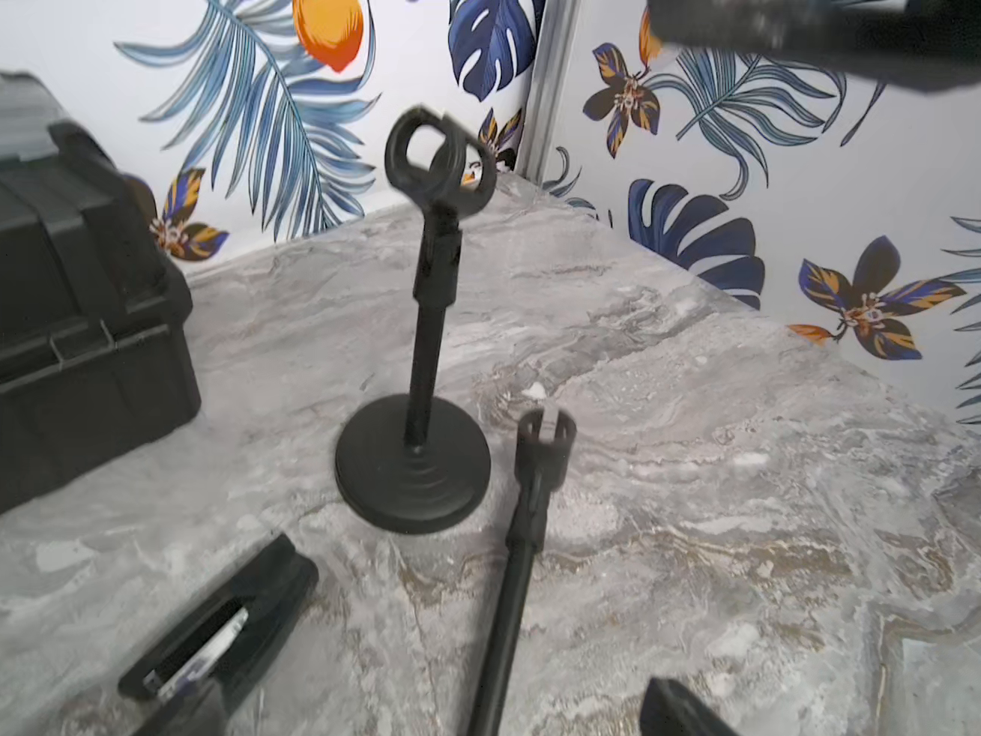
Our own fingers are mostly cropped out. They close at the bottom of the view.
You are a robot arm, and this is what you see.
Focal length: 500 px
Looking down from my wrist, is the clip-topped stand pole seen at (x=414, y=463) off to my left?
Yes
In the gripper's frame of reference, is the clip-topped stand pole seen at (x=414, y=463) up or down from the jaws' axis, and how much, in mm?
down 95
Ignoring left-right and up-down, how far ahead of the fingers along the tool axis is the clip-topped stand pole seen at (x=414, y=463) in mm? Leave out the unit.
244
